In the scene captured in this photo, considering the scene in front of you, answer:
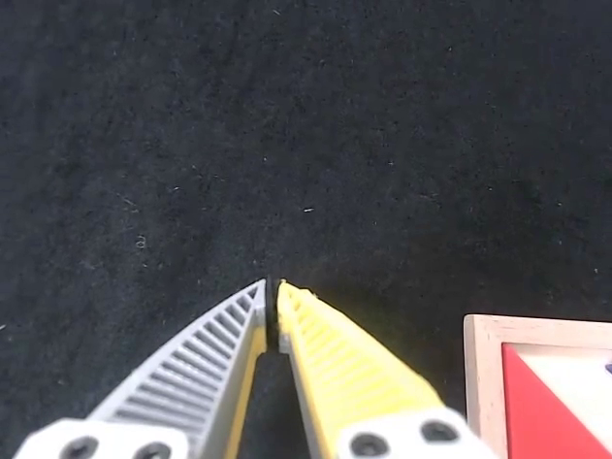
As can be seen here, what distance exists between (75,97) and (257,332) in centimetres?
12.8

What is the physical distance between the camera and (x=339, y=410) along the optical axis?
88mm

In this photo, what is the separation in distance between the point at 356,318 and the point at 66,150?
0.132m

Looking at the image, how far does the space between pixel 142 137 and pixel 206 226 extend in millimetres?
46

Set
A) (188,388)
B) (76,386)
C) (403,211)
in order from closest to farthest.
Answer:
(188,388), (76,386), (403,211)

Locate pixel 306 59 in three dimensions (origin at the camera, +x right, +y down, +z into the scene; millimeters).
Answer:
(0, -76, 197)

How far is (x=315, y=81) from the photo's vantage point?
19.5 cm

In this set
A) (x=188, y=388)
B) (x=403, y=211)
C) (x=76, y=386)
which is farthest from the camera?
(x=403, y=211)

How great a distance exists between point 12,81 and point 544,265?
232mm

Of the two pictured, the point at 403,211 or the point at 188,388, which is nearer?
the point at 188,388

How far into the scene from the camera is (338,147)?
0.188 m

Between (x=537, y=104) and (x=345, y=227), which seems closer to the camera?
(x=345, y=227)

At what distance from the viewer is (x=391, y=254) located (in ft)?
0.588

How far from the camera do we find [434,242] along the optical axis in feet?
0.600

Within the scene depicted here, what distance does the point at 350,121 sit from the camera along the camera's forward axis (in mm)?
192

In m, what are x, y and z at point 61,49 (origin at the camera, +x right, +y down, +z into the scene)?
(-0.103, -0.076, 0.184)

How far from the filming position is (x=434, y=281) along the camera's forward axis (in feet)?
0.586

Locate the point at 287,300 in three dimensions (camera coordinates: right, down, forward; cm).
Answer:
(-0.5, 2.1, 13.1)

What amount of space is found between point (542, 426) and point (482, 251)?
0.066 metres

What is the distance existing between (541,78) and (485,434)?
15.9 cm

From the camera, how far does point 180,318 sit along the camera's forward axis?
16.2cm

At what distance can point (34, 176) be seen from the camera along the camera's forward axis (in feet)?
0.555

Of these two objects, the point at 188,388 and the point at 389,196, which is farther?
the point at 389,196
